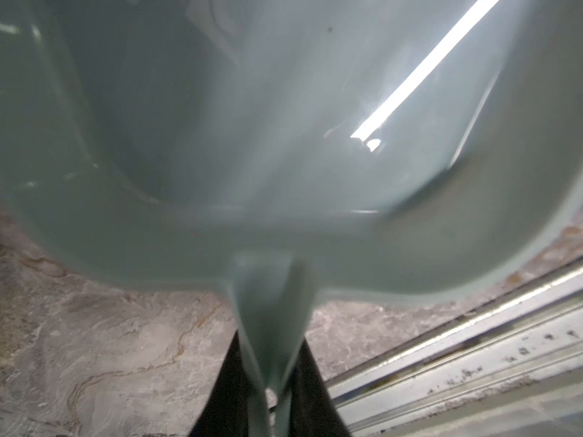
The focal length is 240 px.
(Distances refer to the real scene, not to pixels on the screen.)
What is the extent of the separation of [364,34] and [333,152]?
27 mm

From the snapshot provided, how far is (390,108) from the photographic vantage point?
64 mm

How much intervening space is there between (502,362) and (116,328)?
0.19 meters

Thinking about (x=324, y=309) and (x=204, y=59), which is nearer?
(x=204, y=59)

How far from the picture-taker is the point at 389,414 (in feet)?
0.51

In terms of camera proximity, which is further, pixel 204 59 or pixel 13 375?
pixel 13 375

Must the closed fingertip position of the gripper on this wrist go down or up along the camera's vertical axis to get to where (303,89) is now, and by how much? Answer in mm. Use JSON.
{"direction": "up", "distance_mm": 77}

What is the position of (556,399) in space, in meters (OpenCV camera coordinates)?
(0.124, 0.080, 0.131)

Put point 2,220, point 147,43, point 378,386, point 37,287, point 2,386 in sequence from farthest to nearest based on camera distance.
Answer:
1. point 2,386
2. point 378,386
3. point 37,287
4. point 2,220
5. point 147,43

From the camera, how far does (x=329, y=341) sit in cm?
12.1

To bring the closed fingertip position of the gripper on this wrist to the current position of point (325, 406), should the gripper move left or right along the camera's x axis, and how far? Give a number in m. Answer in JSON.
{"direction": "right", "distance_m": 0.017}

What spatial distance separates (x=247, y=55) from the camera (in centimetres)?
5.8

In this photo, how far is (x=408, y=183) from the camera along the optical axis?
0.242ft

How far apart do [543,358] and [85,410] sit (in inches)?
11.12

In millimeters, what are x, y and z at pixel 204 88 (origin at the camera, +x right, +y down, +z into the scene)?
(-23, -32, 61)

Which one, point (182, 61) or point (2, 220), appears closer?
point (182, 61)

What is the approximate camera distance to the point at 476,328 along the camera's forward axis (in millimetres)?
111

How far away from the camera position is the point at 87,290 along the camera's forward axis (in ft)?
0.35

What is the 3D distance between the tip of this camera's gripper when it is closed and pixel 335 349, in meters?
0.04

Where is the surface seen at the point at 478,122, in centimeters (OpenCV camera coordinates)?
(4.7, -2.3, 6.5)

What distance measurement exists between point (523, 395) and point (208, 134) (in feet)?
0.60

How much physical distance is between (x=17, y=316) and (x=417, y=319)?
7.75 inches

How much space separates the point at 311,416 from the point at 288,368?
0.038ft

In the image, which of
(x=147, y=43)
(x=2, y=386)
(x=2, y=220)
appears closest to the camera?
(x=147, y=43)

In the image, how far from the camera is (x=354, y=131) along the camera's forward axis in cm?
6.7

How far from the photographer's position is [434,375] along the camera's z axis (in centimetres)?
13.0

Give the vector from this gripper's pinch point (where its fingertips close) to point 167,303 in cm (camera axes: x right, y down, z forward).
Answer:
(-4.9, -1.0, 1.4)
